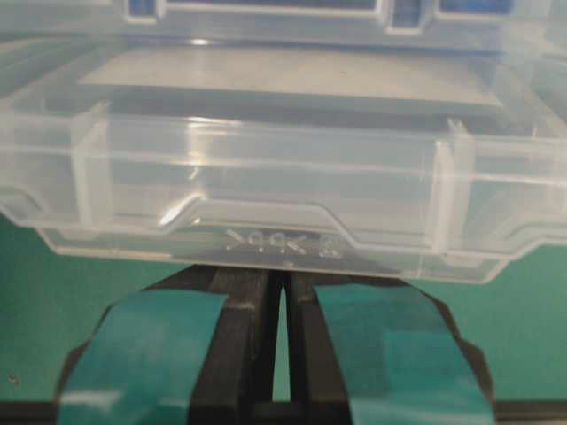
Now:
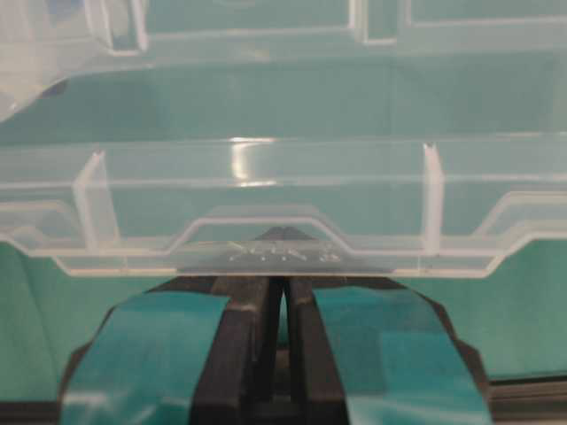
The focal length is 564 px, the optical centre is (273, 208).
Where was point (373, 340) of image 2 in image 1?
on the gripper
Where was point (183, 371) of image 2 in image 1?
on the gripper
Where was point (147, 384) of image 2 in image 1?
on the gripper
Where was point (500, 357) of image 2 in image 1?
out of view
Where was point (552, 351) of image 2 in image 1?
out of view
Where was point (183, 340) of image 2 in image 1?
moved
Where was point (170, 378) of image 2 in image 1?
on the gripper
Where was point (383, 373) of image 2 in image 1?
on the gripper
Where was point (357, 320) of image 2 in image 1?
on the gripper
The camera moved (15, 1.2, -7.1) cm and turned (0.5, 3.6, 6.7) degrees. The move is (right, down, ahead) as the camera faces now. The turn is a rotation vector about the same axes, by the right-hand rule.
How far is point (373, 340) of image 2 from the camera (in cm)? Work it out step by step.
Match in image 1: it moves with the camera, so can't triangulate
Estimated depth ~ 7.7 cm
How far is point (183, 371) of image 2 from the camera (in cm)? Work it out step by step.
Match in image 1: it moves with the camera, so can't triangulate
Estimated depth ~ 7.0 cm
